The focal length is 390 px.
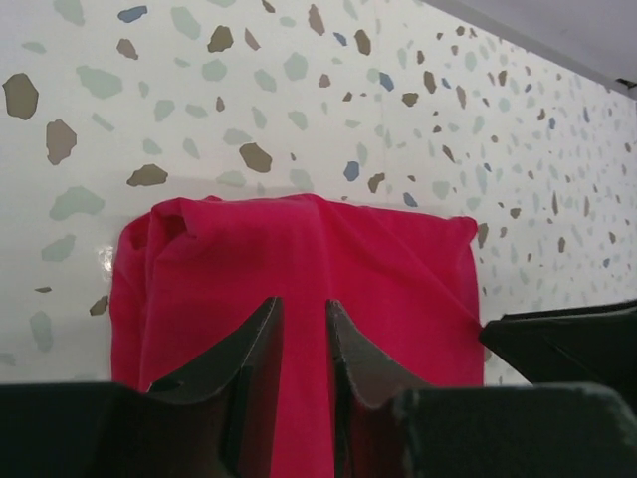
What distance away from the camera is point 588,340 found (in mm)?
195

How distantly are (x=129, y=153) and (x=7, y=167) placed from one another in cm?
4.9

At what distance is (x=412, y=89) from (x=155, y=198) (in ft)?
0.71

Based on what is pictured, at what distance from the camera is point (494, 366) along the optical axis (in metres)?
0.34

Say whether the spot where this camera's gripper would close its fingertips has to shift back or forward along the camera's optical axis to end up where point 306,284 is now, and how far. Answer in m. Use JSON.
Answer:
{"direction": "forward", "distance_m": 0.059}

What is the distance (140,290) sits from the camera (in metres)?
0.18

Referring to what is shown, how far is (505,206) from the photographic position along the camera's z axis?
366 millimetres

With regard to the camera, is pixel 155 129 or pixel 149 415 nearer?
pixel 149 415

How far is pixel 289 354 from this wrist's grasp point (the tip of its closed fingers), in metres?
0.07

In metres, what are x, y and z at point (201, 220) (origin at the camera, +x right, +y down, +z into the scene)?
(-0.053, -0.009, 0.167)

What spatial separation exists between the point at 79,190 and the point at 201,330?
8.7 centimetres

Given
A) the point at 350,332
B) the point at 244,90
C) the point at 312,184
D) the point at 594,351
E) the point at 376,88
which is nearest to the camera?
the point at 350,332

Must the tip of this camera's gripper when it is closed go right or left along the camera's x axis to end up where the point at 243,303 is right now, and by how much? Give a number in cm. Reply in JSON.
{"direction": "left", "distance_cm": 3.2}

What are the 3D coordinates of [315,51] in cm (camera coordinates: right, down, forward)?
(-0.7, -12.8, 25.9)

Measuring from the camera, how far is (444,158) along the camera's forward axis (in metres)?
0.32

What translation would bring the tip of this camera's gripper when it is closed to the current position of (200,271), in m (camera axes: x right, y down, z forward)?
(-0.049, -0.011, 0.029)

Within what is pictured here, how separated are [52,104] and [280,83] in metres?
0.12

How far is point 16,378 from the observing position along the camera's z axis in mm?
162

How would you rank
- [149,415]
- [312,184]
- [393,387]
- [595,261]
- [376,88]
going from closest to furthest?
[149,415] < [393,387] < [312,184] < [376,88] < [595,261]

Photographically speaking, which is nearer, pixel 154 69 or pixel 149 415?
pixel 149 415

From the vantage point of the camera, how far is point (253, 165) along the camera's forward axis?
228 mm

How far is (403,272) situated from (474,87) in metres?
0.21

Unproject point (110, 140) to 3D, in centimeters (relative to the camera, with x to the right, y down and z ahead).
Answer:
(-10.5, -5.0, 18.8)

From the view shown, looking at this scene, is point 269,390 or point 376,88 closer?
point 269,390

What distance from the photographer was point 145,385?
6.75 inches

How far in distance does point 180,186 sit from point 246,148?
0.148ft

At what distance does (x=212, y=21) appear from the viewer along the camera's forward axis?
0.725ft
